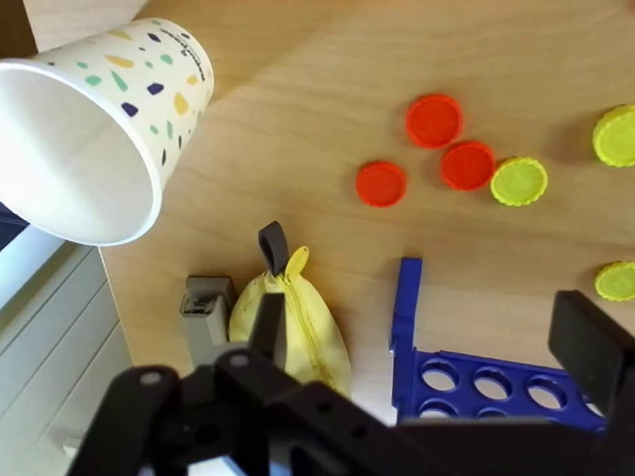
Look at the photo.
Operator: How wide is the red chip, for grasping purposes (centimetres)? A rough figure will do. Number only.
Robot: 3
Operator: Tell me how far into the scene the yellow zippered pouch sits, measured from the camera. (in centimetres) A rough figure will do. Number only.
Robot: 38
Operator: which is deeper the blue gameboard or the wooden table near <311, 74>
Robot: blue gameboard
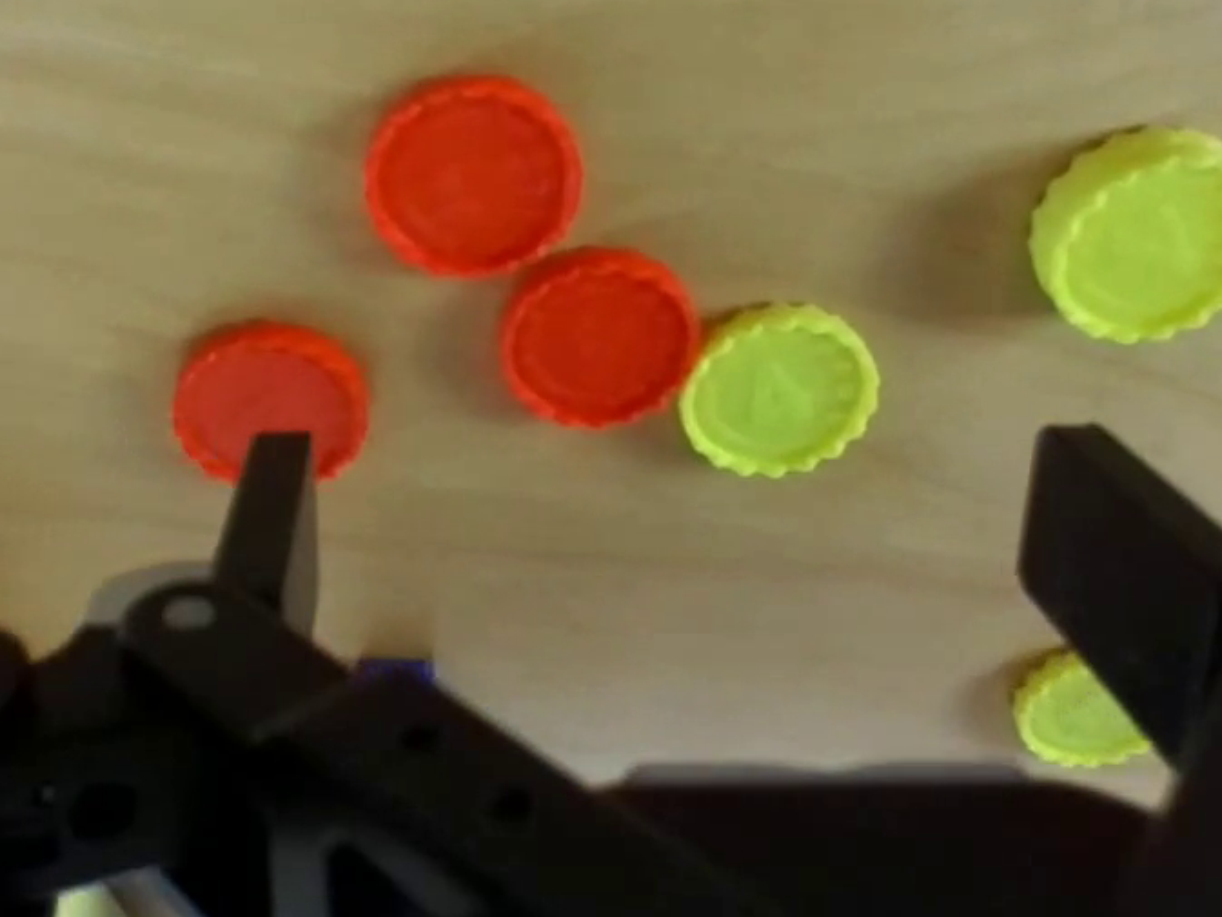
Operator: Tell me how far into the scene the thicker-looking yellow chip near <1155, 238> sits, measured from the camera. (in centimetres) A rough figure will do. Number only.
Robot: 20
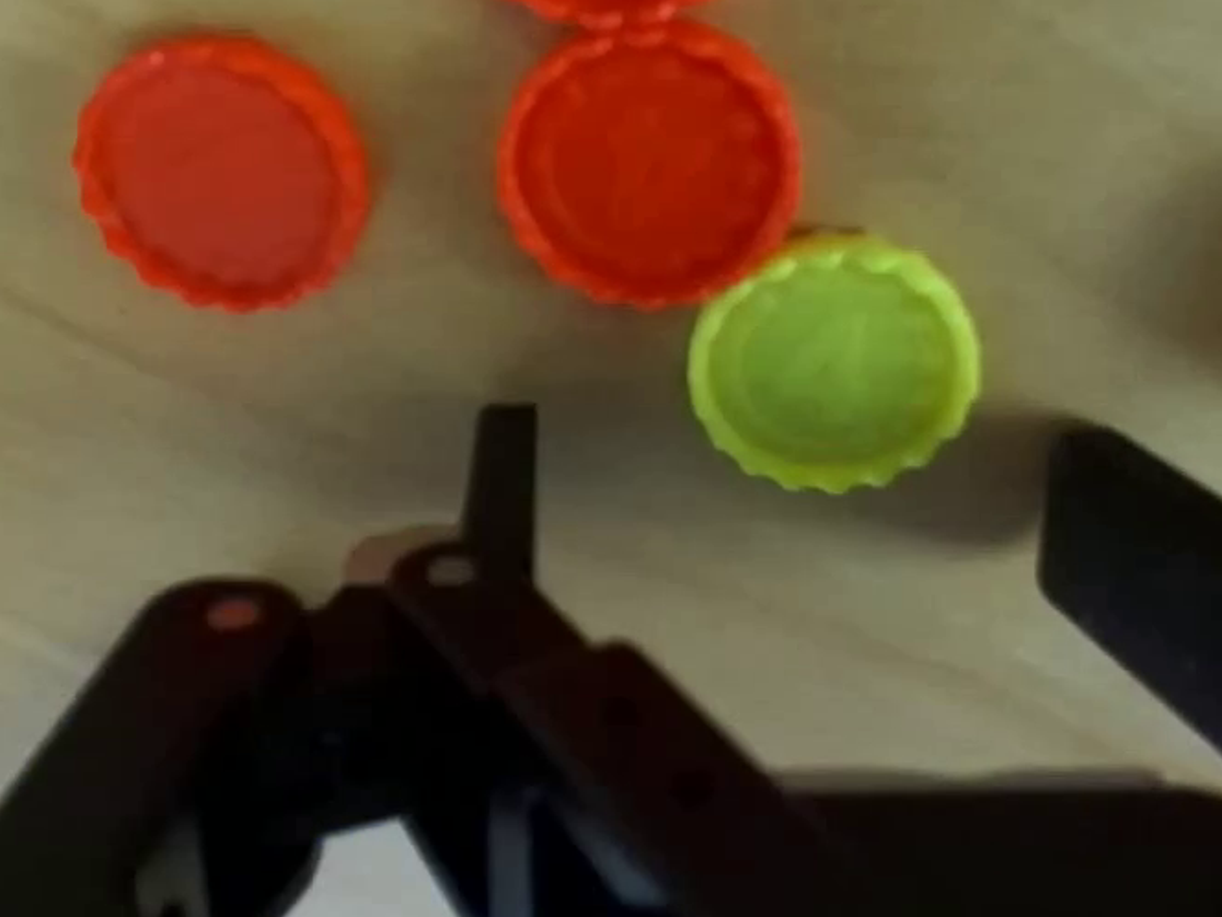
Operator: Tell me how far into the scene the yellow chip sits, measured from the camera. (in centimetres) A rough figure will do. Number only.
Robot: 15
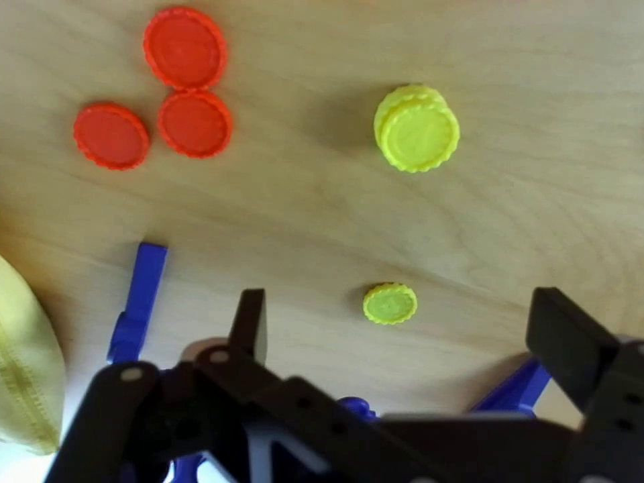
Operator: Tell me how far into the scene the lone round yellow plastic chip sits, measured from the camera. (in centimetres) A rough figure will do. Number only.
Robot: 30
